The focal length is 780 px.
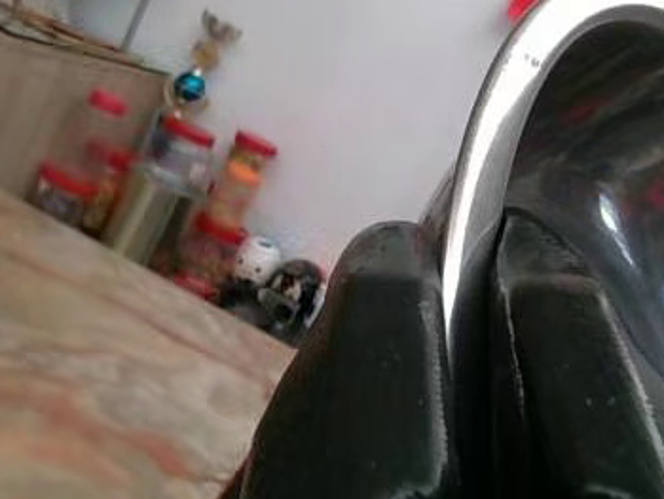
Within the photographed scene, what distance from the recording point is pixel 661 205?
18.9 cm

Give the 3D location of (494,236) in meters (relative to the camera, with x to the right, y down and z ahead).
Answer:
(0.018, -0.001, 0.086)

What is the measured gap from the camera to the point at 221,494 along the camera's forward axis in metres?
0.64

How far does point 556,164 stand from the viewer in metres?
0.16

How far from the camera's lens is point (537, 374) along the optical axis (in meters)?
0.06

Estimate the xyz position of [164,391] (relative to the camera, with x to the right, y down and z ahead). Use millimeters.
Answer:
(-158, 134, 756)

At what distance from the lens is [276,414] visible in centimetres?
6.6

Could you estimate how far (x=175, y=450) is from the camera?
0.66 meters

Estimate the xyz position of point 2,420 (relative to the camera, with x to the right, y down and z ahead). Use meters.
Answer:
(-0.235, 0.122, 0.581)

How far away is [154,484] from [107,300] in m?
0.34

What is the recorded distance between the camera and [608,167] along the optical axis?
0.17m

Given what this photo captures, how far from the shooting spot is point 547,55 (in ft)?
0.33

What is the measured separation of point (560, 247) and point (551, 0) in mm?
41

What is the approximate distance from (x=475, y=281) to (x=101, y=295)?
0.88 metres

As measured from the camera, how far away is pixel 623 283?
18.7 cm
